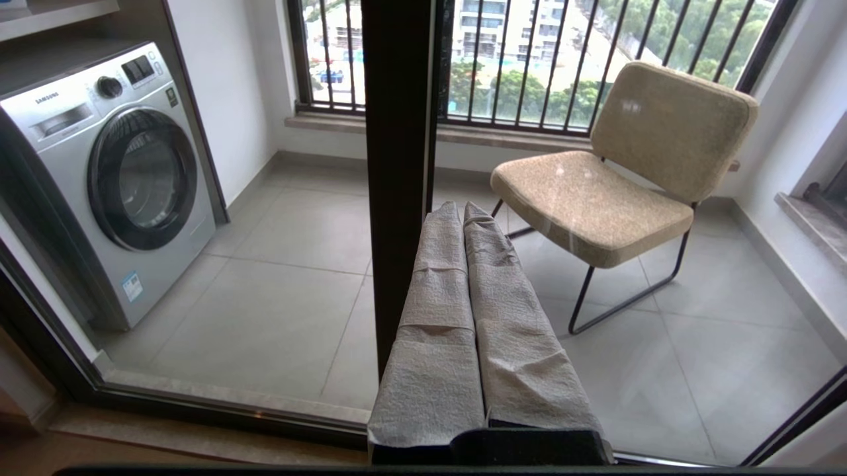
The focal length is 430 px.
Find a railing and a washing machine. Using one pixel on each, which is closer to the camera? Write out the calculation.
Railing: pixel (536, 53), depth: about 180.4 cm
Washing machine: pixel (95, 118), depth: about 115.4 cm
Compare the depths: 115.4 < 180.4
Closer to the camera: washing machine
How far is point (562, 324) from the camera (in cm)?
145.4
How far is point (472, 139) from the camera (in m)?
1.943
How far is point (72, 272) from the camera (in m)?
1.244
